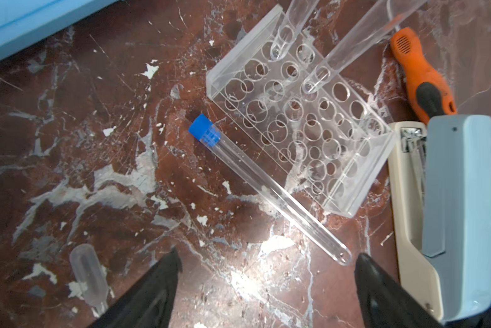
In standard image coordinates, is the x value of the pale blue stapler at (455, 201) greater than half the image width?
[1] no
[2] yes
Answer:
[2]
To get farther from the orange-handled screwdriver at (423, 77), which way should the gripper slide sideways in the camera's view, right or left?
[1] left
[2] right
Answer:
[1]
